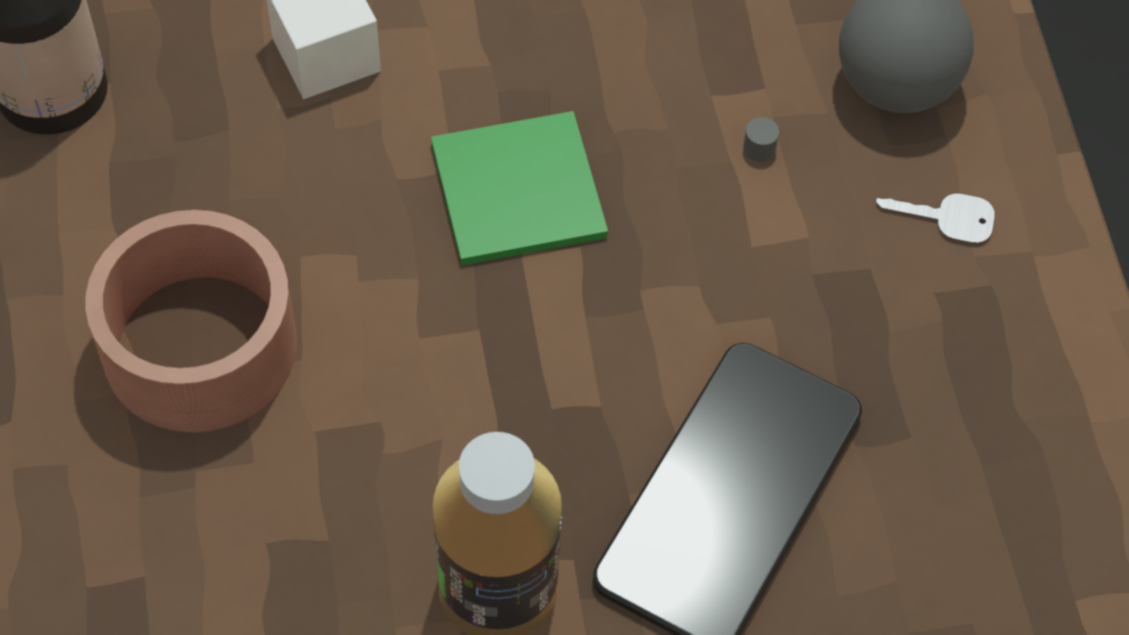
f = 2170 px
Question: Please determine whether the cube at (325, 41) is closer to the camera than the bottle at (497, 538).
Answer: nope

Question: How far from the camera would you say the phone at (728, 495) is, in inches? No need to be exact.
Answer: 39

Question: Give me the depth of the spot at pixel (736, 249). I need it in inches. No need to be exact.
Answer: 42

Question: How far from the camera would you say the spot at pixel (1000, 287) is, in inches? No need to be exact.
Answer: 41

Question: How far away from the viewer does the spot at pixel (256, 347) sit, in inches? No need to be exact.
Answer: 38

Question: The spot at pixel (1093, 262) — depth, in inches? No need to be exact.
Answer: 42

